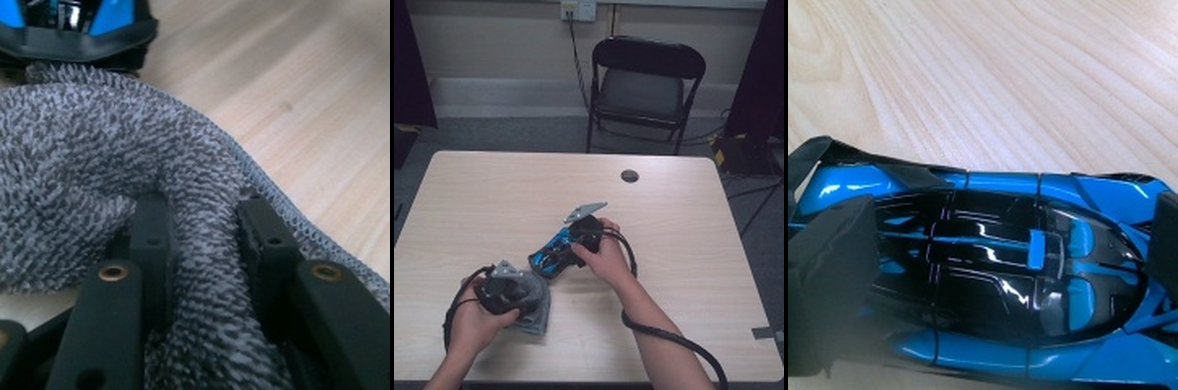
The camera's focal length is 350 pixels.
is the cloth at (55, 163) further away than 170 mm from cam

No.

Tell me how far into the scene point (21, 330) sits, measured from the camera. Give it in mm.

57

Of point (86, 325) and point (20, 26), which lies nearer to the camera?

point (86, 325)

